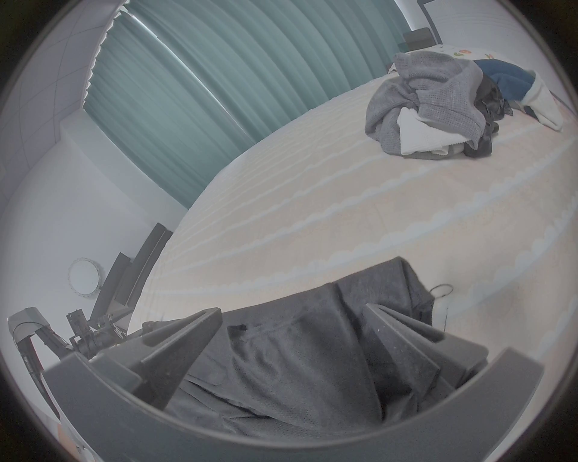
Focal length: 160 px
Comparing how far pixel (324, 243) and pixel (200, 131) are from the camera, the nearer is pixel (324, 243).
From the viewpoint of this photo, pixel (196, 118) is 119.6 centimeters away.
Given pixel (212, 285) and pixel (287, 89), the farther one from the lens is pixel (287, 89).
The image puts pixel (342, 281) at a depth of 13.5 centimeters.
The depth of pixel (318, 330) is 11.9 centimeters.
